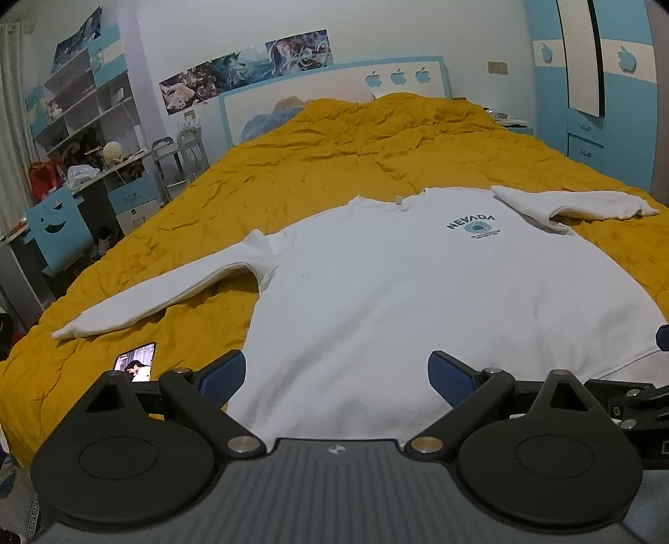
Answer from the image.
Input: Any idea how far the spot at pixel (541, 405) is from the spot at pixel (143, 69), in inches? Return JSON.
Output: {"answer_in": 102.4}
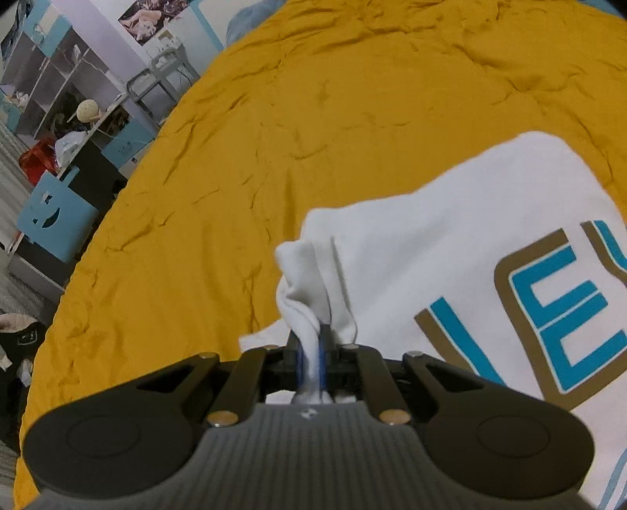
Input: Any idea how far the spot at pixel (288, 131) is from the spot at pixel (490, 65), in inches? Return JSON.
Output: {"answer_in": 12.2}
